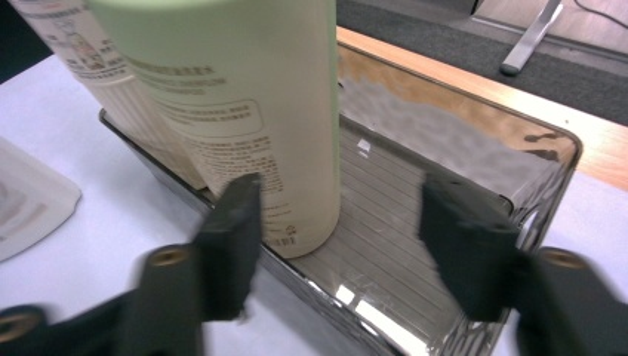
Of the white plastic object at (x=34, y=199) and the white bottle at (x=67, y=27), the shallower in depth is the white bottle.
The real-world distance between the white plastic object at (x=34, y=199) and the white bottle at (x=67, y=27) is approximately 6.1in.
